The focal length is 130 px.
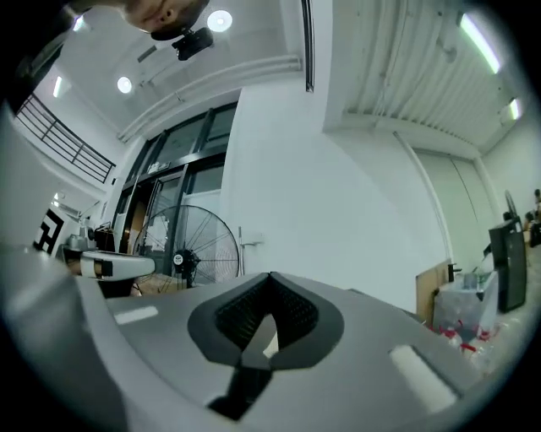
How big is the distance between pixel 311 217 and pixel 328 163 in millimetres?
588

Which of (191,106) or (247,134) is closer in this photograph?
(247,134)

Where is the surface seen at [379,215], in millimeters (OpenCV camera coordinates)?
(944, 22, 907)

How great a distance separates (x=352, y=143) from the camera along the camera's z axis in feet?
3.872

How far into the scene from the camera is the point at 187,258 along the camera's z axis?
749 mm

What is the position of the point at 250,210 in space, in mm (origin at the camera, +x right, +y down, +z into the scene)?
(-175, -23, 1106)

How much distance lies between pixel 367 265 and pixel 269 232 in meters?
0.826

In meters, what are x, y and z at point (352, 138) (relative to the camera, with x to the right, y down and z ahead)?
(0.950, -0.861, 1.204)

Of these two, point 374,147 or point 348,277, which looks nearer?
point 348,277

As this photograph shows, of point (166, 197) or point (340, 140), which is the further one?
point (166, 197)

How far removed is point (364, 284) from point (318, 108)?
5.985 feet

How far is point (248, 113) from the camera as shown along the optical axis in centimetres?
164.0

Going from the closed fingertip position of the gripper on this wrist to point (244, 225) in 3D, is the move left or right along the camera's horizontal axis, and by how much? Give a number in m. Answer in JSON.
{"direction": "left", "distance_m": 0.214}

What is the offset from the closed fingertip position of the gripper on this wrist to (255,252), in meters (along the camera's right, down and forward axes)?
(-0.112, 0.262, 0.876)

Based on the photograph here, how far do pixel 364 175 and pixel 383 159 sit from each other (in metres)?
0.400

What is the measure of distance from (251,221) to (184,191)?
1.403 meters

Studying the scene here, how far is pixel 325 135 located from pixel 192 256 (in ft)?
5.732

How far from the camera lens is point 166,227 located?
5.122 ft

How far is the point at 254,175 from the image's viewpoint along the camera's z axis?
1.219m

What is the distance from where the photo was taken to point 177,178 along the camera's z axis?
186.9cm

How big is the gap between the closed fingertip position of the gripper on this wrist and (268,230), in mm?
924

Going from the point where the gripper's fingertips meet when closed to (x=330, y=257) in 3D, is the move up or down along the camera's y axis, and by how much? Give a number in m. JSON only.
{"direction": "down", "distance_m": 0.285}

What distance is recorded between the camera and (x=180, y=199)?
5.432ft

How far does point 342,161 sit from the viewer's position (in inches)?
44.29

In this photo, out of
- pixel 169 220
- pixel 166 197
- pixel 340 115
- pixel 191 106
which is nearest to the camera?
pixel 340 115

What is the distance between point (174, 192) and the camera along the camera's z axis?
5.857ft

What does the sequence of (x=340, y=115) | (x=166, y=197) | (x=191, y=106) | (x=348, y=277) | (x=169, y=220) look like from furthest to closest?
(x=191, y=106)
(x=166, y=197)
(x=169, y=220)
(x=340, y=115)
(x=348, y=277)
